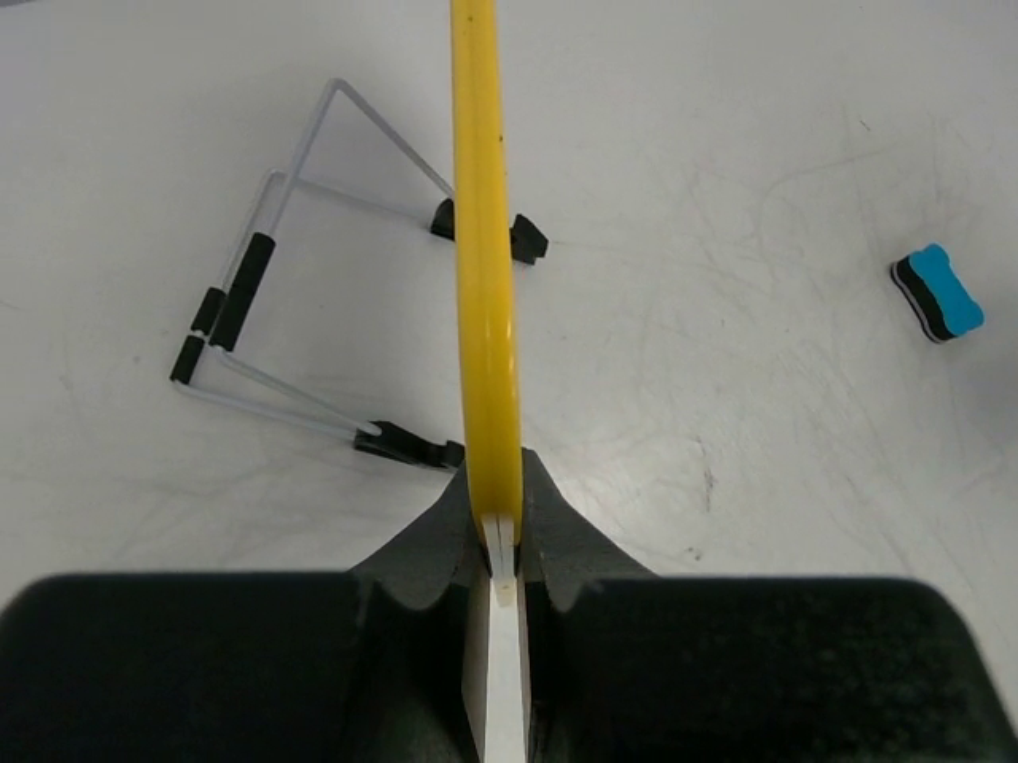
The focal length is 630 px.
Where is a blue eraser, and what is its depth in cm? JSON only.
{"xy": [948, 313], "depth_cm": 45.7}
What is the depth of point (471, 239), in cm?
6.9
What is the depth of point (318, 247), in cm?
37.9
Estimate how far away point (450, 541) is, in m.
0.091
